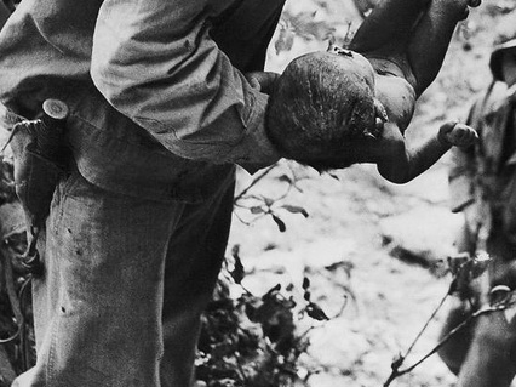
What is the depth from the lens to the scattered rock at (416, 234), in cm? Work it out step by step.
Edges: (381, 233), (461, 233)
Real size across the line of sight ≈ 26.7 cm
Size in the image = 461 − 381 = 80 px
Focal length ≈ 1250 px
Distance = focal length × real size ÷ size in the image = 1250 × 26.7 ÷ 80 = 417.2 cm
